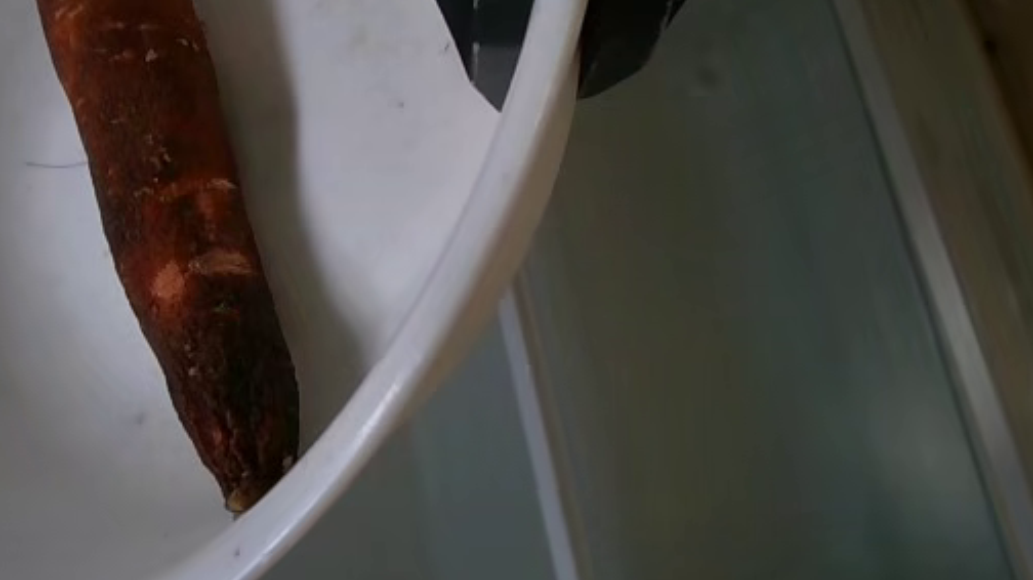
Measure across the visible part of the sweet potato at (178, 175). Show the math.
Actual size ≈ 2.2 cm
Edge pixels: (96, 201), (234, 159)
Size in the image = √((234 - 96)² + (201 - 159)²) = 144 px
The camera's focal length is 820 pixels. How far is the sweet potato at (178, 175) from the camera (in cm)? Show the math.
Distance = focal length × actual size / size in the image = 820 × 2.2 / 144 = 12.5 cm
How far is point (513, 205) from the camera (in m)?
0.07
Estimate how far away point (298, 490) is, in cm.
7.6
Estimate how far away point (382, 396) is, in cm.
7.3
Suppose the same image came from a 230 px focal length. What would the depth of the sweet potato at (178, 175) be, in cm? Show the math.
Distance = focal length × actual size / size in the image = 230 × 2.2 / 144 = 3.5 cm
